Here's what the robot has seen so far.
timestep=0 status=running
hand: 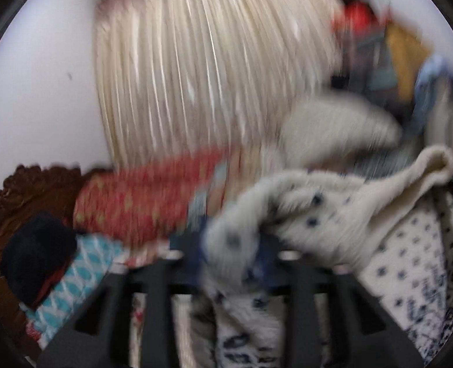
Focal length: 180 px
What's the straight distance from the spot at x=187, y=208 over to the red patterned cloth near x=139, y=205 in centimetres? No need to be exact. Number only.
23
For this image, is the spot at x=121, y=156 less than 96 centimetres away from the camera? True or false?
False
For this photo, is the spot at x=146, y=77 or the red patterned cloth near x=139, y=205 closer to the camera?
red patterned cloth near x=139, y=205
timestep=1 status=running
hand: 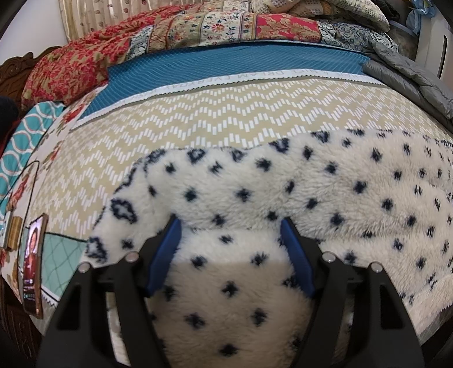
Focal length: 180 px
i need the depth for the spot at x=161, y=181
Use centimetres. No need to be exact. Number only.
11
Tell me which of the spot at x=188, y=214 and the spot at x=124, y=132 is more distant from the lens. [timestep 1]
spot at x=124, y=132
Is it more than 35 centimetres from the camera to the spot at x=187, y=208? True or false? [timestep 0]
True
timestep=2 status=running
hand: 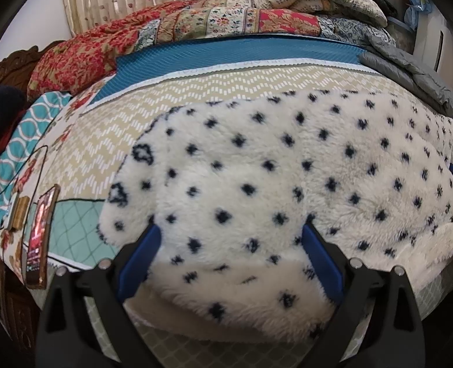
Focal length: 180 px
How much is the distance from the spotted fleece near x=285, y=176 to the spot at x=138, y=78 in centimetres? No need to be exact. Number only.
49
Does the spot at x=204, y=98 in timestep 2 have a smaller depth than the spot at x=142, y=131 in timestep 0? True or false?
True
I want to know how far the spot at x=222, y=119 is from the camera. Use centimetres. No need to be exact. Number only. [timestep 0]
117
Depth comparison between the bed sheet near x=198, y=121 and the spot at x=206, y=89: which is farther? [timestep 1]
spot at x=206, y=89
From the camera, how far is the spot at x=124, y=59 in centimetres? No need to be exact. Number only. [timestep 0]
106
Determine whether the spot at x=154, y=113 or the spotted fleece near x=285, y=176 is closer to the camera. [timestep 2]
spotted fleece near x=285, y=176
